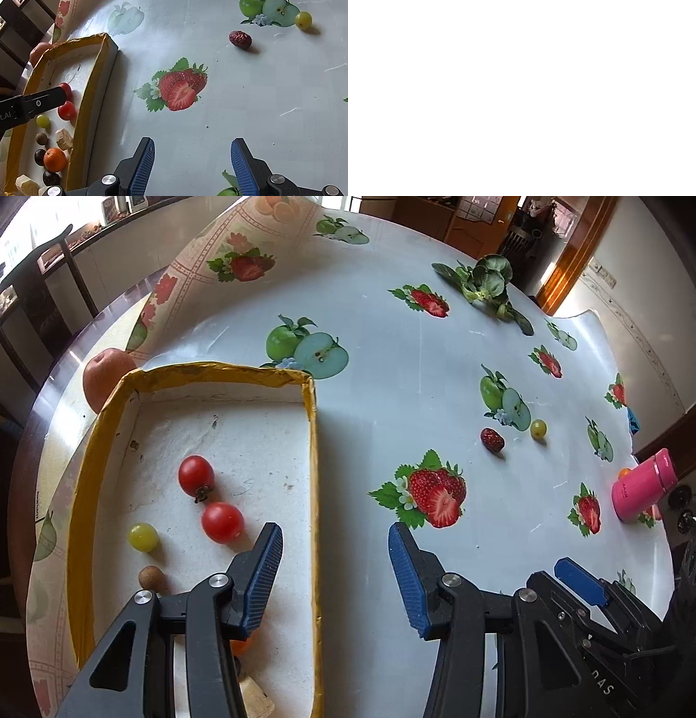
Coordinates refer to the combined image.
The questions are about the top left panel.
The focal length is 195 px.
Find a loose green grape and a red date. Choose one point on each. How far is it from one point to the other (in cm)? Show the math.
Loose green grape: pixel (303, 20), depth ≈ 20.8 cm
Red date: pixel (239, 39), depth ≈ 22.3 cm
Offset across the image ≈ 9.0 cm
Depth offset = 22.3 − 20.8 = 1.5 cm
Straight-line distance = √(offset across the image² + depth offset²) = √(9.0² + 1.5²) = 9.1 cm
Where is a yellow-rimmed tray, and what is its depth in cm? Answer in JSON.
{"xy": [91, 77], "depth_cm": 23.0}
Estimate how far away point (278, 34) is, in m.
0.227
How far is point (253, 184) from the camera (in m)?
0.075
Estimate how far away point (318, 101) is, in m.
0.169
